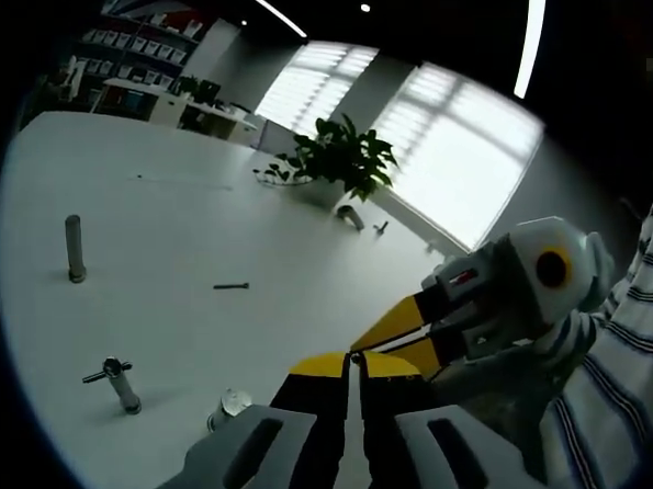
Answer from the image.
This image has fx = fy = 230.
Depth of the point at <398, 94> from the viewer (centimetres)? Answer in JSON.

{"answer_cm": 234.0}

Could you work out the distance between the point at <189, 212> and the potted plant at <335, 163> (centimetres)? Answer in JSON.

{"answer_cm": 58.5}

the point at <255, 329> or the potted plant at <335, 163> nearer to camera
Answer in JSON.

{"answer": "point at <255, 329>"}

